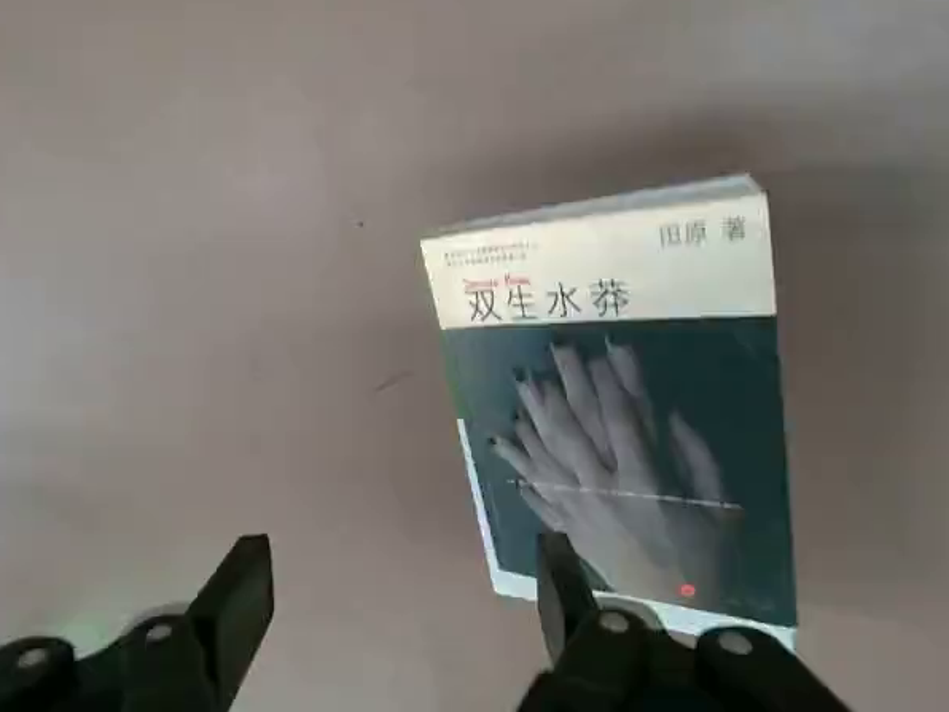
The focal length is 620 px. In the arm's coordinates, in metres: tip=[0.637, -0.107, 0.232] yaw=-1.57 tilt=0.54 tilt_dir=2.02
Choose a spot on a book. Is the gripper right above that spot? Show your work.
Book: at (623, 410)
Where the gripper would land: (595, 337)
Gap right in the picture ≈ 0.016 m
Gap up in the picture ≈ -0.037 m
Picture right, in the arm's axes = (cos(yaw), sin(yaw)) = (cos(-1.57), sin(-1.57)) = (0.001, -1.000)
Picture up, in the arm's axes = (-sin(yaw), cos(yaw)) = (1.000, 0.001)
Move = gap right × picture right + gap up × picture up = 0.016 × (0.001, -1.000) + (-0.037) × (1.000, 0.001) = (-0.037, -0.016) m
Target = tip + move = (0.637, -0.107) + (-0.037, -0.016) = (0.600, -0.123) m
Length of the move = √((-0.037)² + (-0.016)²) = 0.040 m
Lined up (within 0.02 m)? 0.040 ≥ 0.02, so no
